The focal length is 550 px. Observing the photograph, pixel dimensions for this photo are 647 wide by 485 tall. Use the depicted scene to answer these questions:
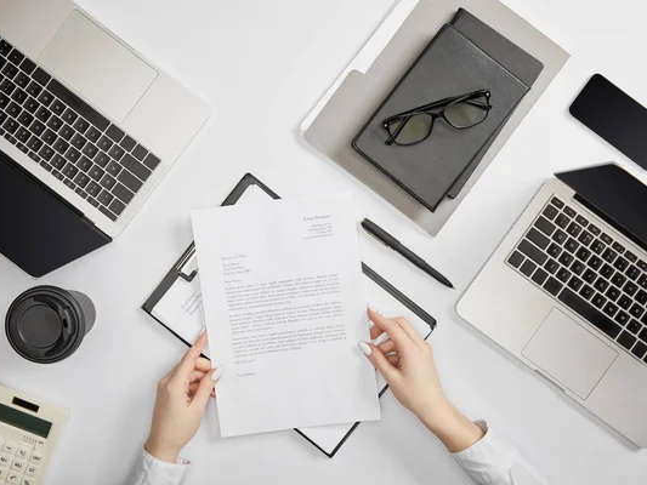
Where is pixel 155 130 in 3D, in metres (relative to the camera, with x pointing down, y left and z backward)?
(-0.18, 0.26, -0.86)

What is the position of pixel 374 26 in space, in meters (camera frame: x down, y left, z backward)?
(-0.36, -0.08, -0.90)

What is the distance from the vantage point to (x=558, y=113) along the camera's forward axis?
892 mm

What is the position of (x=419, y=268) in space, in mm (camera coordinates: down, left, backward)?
(42, -156, -884)

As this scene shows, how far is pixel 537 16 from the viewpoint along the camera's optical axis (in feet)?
2.96

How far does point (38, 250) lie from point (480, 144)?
27.9 inches

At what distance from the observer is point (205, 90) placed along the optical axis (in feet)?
2.94

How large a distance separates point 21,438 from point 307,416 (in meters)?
0.46

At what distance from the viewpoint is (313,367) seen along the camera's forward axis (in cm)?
87

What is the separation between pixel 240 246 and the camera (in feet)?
2.87

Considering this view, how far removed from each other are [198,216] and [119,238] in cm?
14

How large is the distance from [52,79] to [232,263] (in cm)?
40

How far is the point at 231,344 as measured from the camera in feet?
2.86

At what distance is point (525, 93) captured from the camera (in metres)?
0.84

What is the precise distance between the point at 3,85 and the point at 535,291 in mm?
896

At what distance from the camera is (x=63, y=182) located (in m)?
0.85

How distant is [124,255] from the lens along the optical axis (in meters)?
0.89

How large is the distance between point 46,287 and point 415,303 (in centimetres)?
57
